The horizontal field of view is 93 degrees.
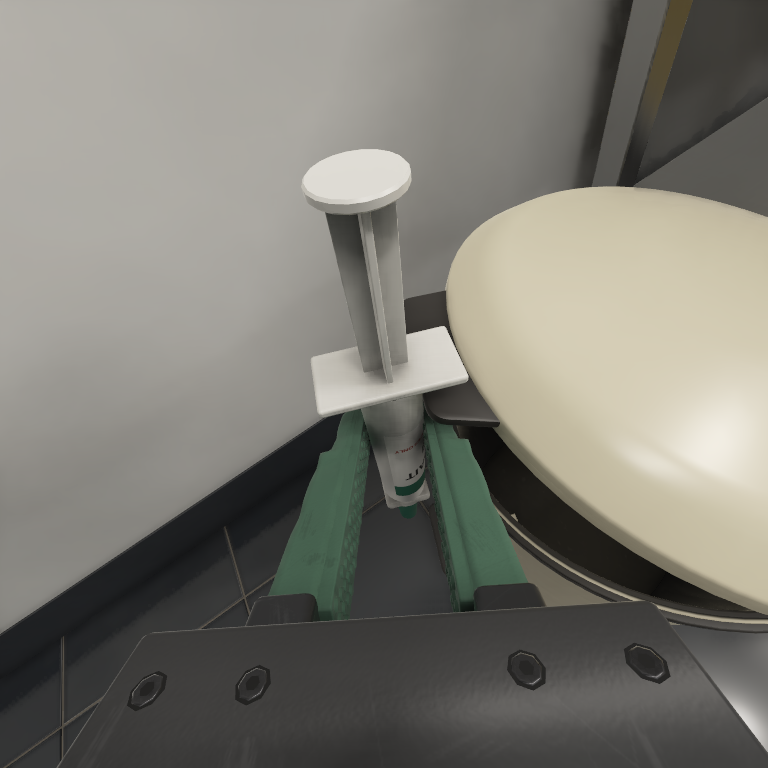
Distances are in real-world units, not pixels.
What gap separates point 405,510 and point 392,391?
0.478 feet

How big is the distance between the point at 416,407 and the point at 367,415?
19 millimetres

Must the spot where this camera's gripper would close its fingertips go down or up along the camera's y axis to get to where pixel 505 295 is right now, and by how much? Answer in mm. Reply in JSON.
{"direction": "up", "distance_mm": 56}

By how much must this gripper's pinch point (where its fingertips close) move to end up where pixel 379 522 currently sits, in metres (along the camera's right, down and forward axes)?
(-0.012, 0.197, 0.389)

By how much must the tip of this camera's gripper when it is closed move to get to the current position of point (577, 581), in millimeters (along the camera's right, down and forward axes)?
(89, 79, 8)

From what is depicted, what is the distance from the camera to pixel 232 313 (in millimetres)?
372

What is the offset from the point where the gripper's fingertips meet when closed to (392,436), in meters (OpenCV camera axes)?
(-0.002, 0.003, -0.025)

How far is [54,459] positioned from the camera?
1.235ft

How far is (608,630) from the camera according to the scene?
0.05 meters

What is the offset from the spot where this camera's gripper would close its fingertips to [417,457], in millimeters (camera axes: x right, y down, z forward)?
(10, 16, -1)

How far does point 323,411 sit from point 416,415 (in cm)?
3.8

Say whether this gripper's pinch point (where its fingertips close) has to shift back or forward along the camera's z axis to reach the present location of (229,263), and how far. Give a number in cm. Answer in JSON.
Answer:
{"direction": "forward", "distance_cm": 17.0}

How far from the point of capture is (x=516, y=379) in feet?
0.45

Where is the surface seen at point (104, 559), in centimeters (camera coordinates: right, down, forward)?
(-40.5, 25.4, 52.0)

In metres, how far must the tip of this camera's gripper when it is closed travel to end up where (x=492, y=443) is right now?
0.37

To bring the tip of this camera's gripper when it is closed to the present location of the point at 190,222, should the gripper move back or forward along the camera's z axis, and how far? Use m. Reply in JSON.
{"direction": "forward", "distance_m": 0.132}

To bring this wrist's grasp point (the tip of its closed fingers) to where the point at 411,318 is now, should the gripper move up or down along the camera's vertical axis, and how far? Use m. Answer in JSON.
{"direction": "up", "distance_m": 0.048}

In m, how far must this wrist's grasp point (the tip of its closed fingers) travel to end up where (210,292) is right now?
0.27

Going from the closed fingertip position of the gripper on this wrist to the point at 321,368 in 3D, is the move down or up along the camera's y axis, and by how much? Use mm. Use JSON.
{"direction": "up", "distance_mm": 23}

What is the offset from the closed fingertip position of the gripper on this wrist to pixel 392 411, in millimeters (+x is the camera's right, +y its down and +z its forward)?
(-2, -8, -40)
